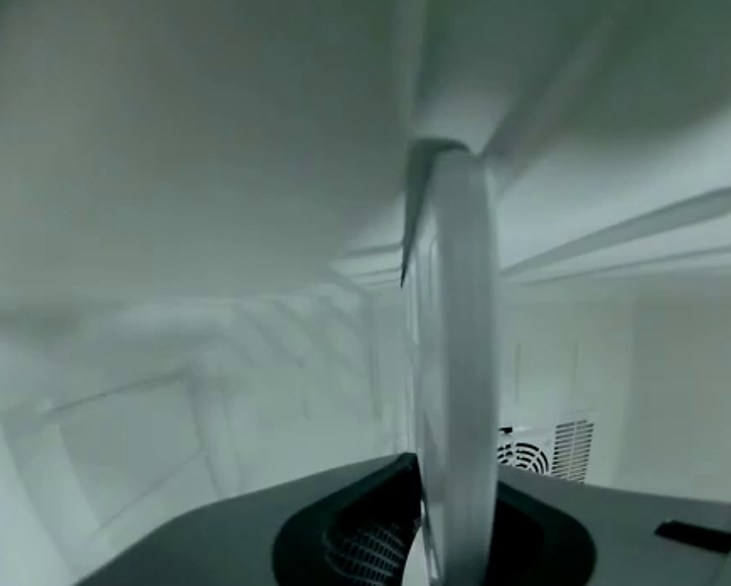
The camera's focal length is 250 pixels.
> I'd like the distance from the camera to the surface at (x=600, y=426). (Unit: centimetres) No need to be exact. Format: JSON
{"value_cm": 16}
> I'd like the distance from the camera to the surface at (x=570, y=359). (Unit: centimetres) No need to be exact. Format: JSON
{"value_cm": 17}
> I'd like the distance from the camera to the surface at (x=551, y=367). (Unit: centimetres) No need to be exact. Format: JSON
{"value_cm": 17}
